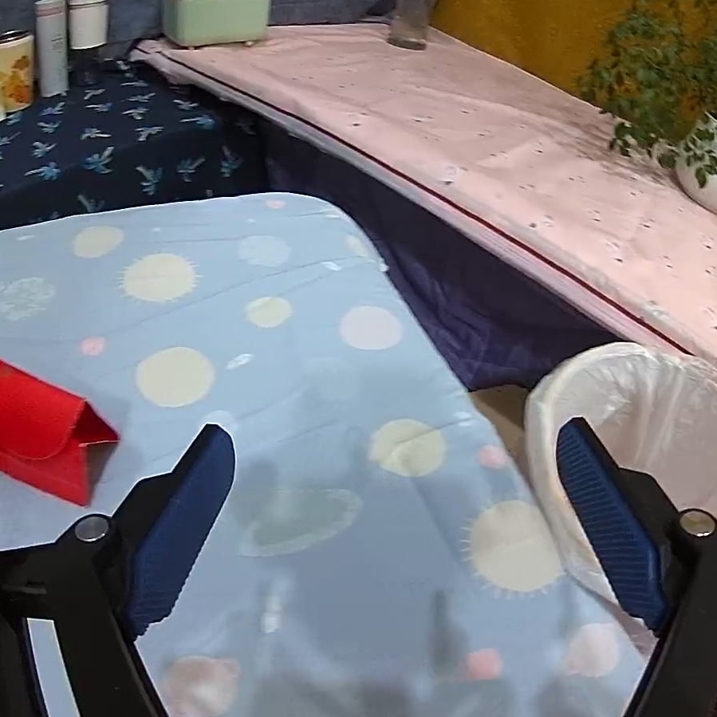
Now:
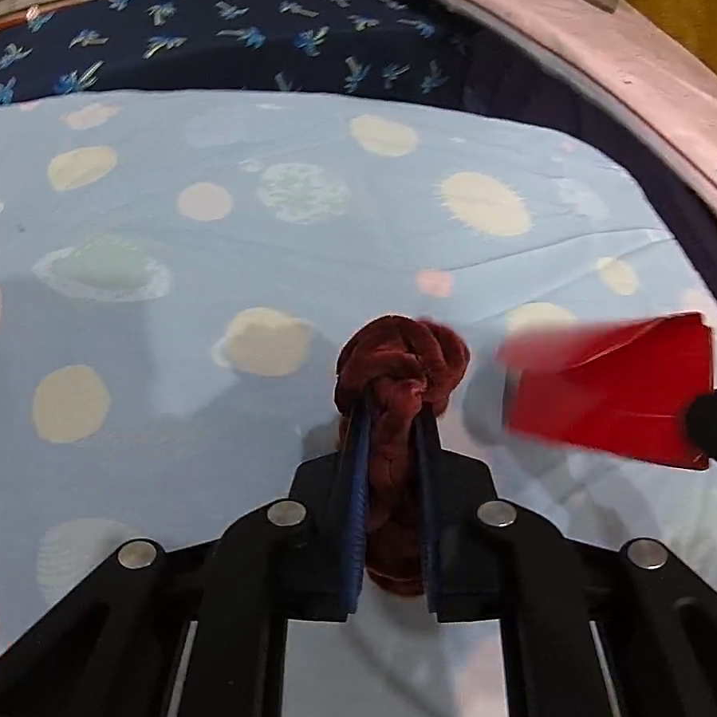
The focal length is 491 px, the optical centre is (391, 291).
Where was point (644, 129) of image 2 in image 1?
[370, 164]
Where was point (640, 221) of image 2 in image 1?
[325, 255]
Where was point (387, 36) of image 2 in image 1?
[171, 138]
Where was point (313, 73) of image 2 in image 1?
[112, 187]
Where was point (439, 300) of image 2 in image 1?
[91, 358]
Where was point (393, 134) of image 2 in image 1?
[104, 238]
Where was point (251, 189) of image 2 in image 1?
out of view
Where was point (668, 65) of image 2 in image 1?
[463, 85]
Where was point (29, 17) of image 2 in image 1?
out of view
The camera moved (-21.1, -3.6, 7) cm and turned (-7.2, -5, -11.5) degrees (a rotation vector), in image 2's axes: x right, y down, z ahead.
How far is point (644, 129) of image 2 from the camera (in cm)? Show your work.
Same point in image 1: (370, 164)
Lens distortion: too large to triangulate
Depth ≈ 45.3 cm
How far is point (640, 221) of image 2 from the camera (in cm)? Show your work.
Same point in image 1: (325, 255)
Lens distortion: too large to triangulate
Depth ≈ 36.5 cm
